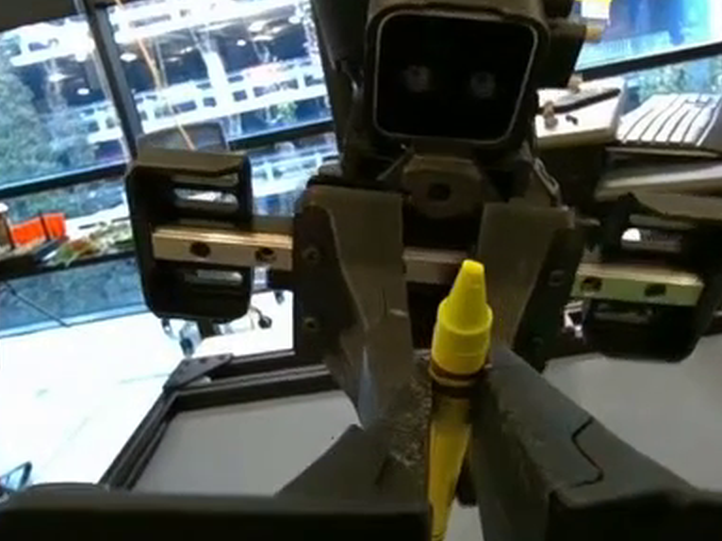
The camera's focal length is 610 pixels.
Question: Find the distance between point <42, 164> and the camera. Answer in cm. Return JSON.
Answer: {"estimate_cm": 319.3}

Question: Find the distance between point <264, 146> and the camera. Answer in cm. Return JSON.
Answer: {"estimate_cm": 321.7}

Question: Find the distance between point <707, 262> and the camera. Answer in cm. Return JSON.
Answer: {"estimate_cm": 18.6}

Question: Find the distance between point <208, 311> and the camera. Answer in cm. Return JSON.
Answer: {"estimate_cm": 20.7}

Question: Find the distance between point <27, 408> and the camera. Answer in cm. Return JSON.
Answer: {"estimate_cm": 273.4}

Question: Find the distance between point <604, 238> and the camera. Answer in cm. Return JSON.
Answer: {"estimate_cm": 19.2}

